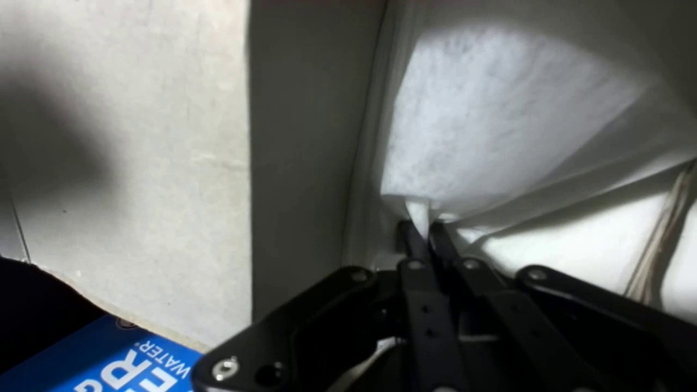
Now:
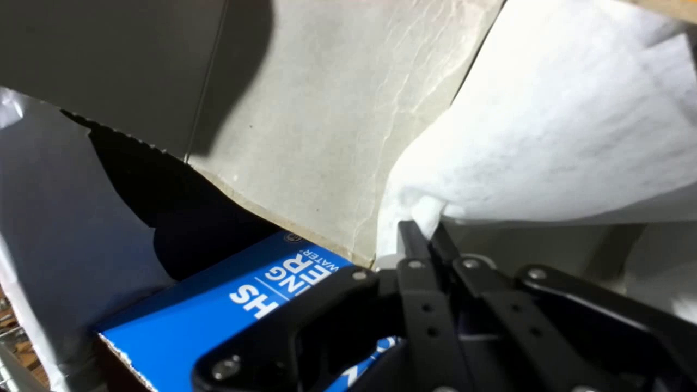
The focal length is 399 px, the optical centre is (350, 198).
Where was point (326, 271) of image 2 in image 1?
[170, 377]
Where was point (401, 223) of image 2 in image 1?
moved
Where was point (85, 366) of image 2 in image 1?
out of view
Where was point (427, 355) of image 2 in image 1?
on the gripper
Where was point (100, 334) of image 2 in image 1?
out of view
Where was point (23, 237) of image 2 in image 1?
out of view
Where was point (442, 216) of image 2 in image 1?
moved
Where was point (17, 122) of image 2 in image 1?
out of view
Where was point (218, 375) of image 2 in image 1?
on the gripper
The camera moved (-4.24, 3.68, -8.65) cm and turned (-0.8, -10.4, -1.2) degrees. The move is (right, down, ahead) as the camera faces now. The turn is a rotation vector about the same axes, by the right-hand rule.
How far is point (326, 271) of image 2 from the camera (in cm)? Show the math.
In image 1: (170, 377)
Lens distortion: small
With the camera's turn undone = (170, 377) rotated by (0.8, 10.4, 1.2) degrees = (249, 357)
Parallax in y = 357 - 271 = 86 px
Pixels from centre = 357 - 198 = 159 px
Depth = (focal length · move down - pixels from centre · move ahead) / parallax = (399 · 3.68 - 159 · (-8.65)) / 86 = (1468.32 - (-1375.35)) / 86 = 2843.67 / 86 = 33.1 cm
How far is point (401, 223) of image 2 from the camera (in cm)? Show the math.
In image 1: it moved, so can't triangulate
Estimated depth ≈ 16.3 cm
